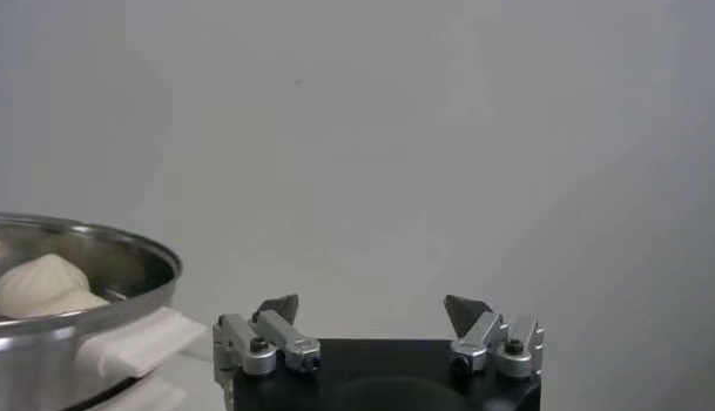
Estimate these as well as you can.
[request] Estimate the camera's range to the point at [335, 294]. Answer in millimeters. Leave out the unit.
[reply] 594
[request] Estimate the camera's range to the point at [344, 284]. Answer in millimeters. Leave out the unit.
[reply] 591
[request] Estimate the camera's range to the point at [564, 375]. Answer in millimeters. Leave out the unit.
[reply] 556
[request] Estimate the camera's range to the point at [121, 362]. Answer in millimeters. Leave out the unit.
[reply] 241
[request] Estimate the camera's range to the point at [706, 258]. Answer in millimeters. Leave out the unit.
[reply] 517
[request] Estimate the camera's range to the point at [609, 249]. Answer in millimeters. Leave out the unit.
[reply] 534
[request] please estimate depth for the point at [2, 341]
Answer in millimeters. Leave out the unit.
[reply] 211
